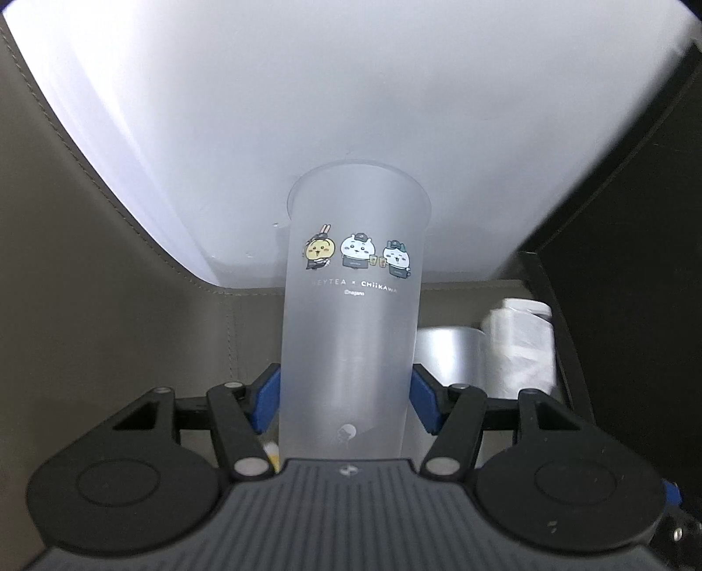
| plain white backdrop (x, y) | column 351, row 110 |
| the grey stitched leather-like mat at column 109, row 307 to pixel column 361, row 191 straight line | 16cm |
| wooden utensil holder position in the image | can't see any wooden utensil holder |
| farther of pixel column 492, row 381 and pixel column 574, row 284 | pixel column 574, row 284 |
